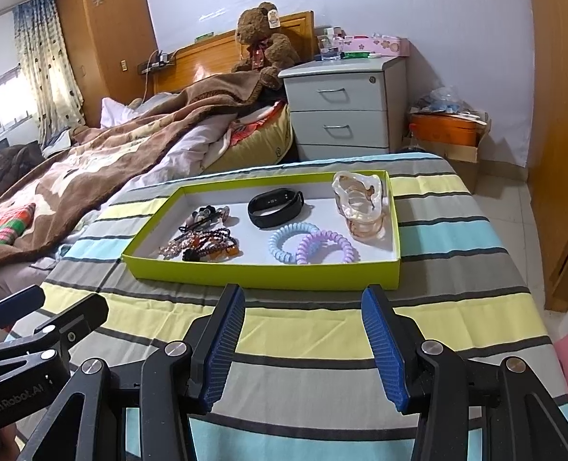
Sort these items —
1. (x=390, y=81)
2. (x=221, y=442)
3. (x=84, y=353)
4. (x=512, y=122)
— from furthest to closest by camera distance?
1. (x=512, y=122)
2. (x=390, y=81)
3. (x=84, y=353)
4. (x=221, y=442)

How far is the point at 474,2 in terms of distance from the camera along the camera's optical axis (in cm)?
77.0

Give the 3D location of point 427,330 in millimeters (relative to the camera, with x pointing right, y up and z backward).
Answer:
(103, -74, -187)

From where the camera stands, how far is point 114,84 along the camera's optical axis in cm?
176.3

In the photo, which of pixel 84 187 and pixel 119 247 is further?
pixel 84 187

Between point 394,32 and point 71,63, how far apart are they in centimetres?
264.6

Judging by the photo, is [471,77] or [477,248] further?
[471,77]

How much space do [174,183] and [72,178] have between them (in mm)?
682

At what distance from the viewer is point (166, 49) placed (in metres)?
1.876

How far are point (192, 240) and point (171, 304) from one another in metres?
0.074

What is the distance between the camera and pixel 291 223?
32.5 cm

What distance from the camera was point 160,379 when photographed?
0.066 metres

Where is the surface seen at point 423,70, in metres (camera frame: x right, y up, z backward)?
(0.629, 0.733, -1.095)

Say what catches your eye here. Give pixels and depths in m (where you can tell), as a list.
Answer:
- lime-green tray [255,277]: 0.247 m
- purple coil hair tie [327,248]
- black wristband [277,208]
- blue coil hair tie [287,242]

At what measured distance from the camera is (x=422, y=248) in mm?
254

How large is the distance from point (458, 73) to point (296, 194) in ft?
3.994

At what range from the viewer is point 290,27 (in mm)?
1219

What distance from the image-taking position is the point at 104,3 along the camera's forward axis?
140.7 cm
